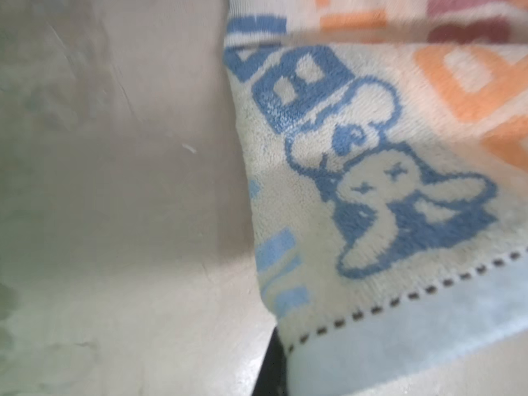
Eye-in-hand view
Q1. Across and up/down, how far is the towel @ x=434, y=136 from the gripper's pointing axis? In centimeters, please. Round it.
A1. Shift 6 centimeters right and 5 centimeters up.

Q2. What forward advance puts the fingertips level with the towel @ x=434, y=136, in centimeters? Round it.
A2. The towel @ x=434, y=136 is 5 centimeters ahead.

